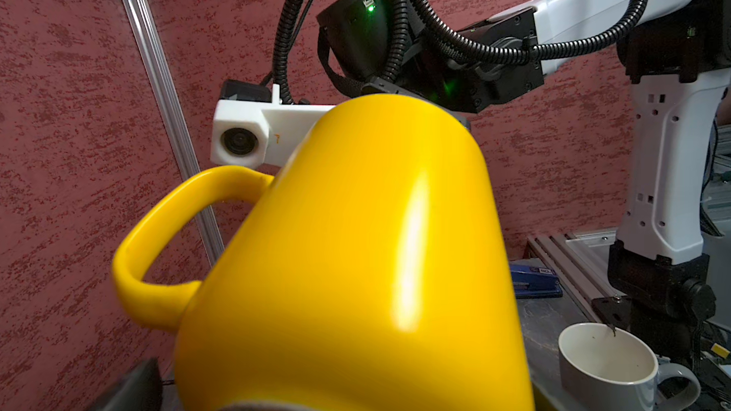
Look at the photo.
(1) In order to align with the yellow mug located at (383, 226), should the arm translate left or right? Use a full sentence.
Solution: From the hand's current position, the yellow mug located at (383, 226) is to the right.
